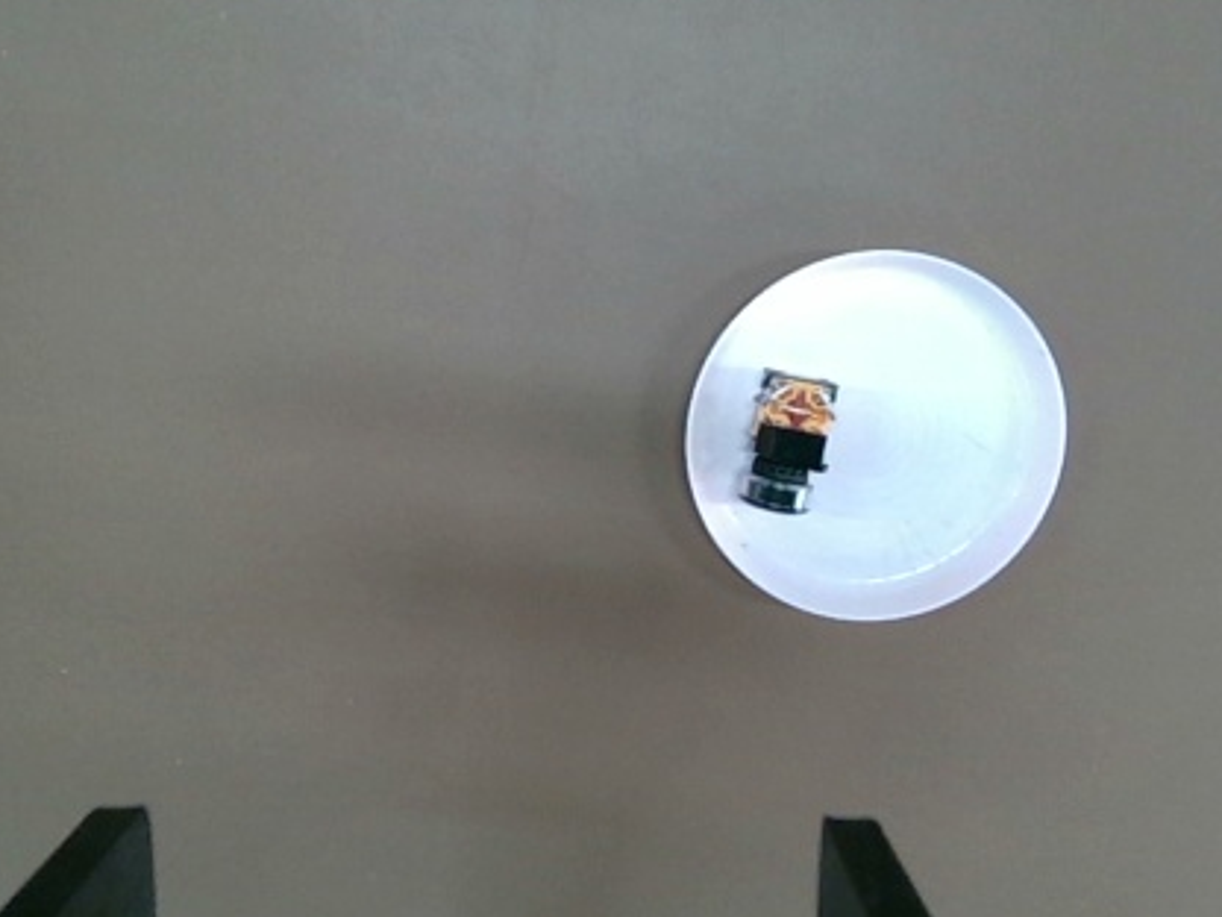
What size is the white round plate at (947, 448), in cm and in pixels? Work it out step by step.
True size ≈ 18.5 cm
Edges: (740, 570), (1011, 300)
Size in pixels = √((1011 - 740)² + (570 - 300)²) = 383 px
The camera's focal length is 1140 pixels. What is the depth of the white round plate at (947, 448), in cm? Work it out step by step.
Depth = focal length · true size / size in pixels = 1140 · 18.5 / 383 = 55.1 cm
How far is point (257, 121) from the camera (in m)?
0.548
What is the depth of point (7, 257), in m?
0.563
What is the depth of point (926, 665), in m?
0.595
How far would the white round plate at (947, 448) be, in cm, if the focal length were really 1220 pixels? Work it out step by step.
Depth = focal length · true size / size in pixels = 1220 · 18.5 / 383 = 58.9 cm
